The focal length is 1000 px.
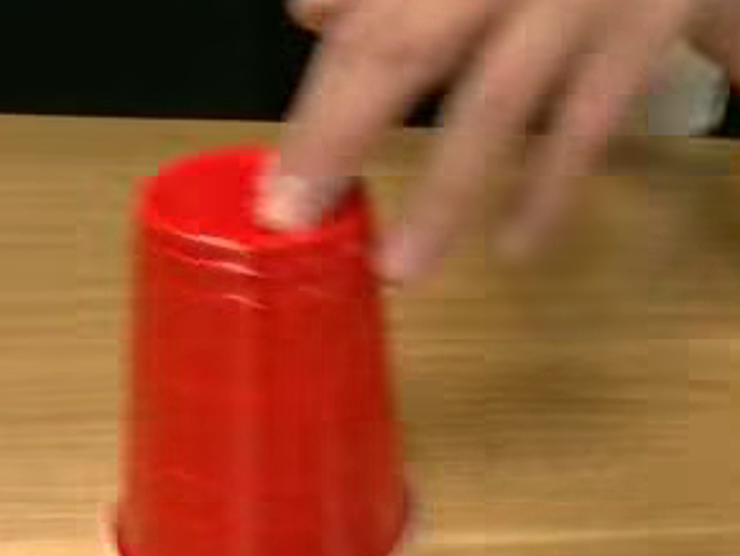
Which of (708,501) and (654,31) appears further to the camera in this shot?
(708,501)

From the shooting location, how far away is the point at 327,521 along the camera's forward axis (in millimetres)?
284

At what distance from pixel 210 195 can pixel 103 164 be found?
29.6 cm

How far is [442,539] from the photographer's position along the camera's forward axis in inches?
12.40

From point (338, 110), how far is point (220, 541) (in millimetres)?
122

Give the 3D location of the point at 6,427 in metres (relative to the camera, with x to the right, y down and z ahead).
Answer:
(-0.124, 0.052, 0.359)

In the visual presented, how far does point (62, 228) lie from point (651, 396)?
28.2cm

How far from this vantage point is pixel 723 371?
400 mm

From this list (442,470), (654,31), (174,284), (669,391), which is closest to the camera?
(174,284)

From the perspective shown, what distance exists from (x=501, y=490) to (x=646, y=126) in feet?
1.254

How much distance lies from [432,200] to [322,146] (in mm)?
32

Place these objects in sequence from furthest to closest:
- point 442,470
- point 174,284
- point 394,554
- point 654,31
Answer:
point 442,470, point 394,554, point 654,31, point 174,284

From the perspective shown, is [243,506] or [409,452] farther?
[409,452]

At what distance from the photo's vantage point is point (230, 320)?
0.834ft

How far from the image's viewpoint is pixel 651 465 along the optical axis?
347 mm

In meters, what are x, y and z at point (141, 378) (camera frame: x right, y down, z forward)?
(-0.061, 0.027, 0.278)

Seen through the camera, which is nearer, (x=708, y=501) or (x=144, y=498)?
(x=144, y=498)

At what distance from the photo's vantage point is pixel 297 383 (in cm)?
26.4

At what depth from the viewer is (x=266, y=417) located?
26.6 cm

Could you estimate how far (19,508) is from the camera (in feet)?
1.069

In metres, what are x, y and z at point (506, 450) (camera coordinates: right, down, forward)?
(0.049, 0.062, 0.353)

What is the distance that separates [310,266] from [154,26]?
0.501m

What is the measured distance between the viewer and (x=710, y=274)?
0.469m
